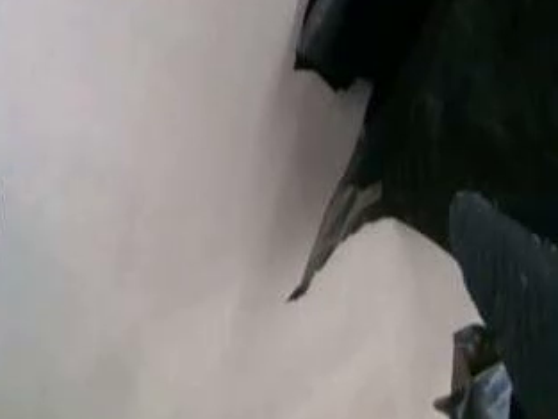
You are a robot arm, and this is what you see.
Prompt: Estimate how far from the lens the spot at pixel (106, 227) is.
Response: ~466 millimeters.

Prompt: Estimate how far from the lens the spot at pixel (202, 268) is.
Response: ~513 millimeters.

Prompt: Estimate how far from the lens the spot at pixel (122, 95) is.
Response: ~419 millimeters.

